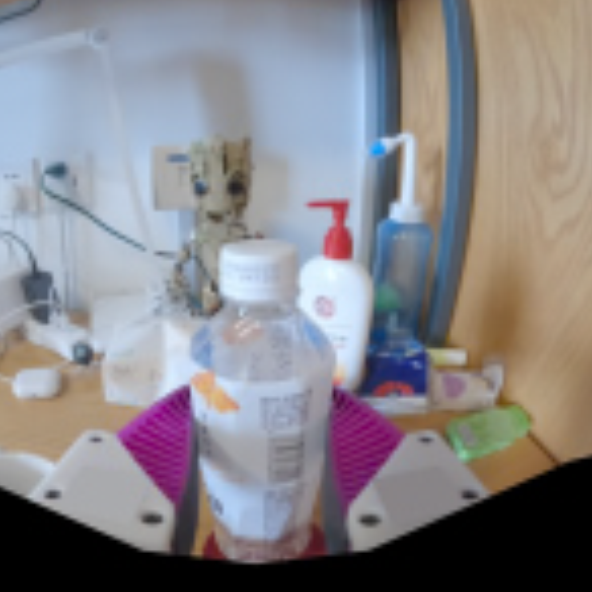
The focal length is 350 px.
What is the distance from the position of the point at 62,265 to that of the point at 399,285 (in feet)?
1.547

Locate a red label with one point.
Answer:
(257, 549)

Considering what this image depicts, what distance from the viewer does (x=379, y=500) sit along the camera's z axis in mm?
74

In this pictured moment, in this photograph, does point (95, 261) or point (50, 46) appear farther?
point (95, 261)

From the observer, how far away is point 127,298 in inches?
18.97

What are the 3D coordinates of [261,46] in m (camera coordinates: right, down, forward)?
(-0.040, -0.343, 0.402)

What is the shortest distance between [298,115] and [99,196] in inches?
12.19

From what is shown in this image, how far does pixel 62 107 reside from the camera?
0.358 m

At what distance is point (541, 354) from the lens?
276 mm

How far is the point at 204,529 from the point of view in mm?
214

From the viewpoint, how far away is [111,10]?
0.315 m

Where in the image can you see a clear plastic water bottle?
(261, 399)

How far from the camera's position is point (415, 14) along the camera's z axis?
13.41 inches

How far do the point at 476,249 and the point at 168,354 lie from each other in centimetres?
34.4

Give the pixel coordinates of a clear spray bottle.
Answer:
[407, 269]

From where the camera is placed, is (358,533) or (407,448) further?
(407,448)

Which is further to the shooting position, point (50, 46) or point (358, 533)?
point (50, 46)

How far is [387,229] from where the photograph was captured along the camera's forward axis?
379 millimetres

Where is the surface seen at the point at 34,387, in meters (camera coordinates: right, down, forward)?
(-0.273, 0.112, 0.294)

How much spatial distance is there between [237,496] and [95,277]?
463mm
